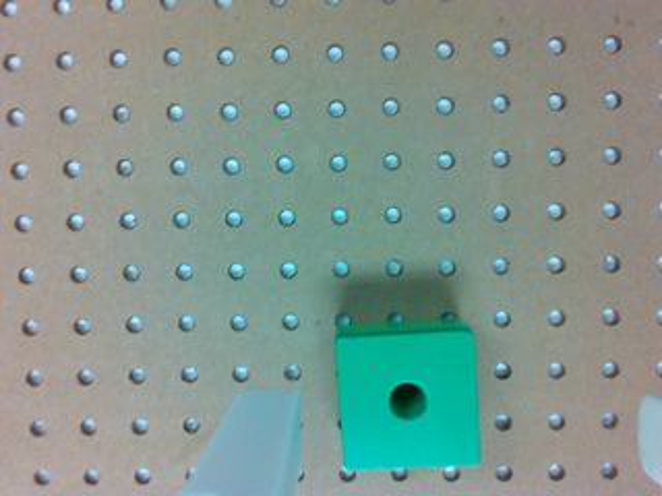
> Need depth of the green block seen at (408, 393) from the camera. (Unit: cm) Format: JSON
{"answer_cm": 29.3}
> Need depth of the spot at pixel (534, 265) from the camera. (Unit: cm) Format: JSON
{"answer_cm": 29.8}
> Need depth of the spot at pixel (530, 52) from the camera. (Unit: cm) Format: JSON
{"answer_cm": 29.0}
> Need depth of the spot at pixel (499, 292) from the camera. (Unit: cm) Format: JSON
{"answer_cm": 30.0}
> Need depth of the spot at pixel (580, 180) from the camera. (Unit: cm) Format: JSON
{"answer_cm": 29.4}
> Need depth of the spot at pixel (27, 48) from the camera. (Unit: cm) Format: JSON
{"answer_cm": 29.6}
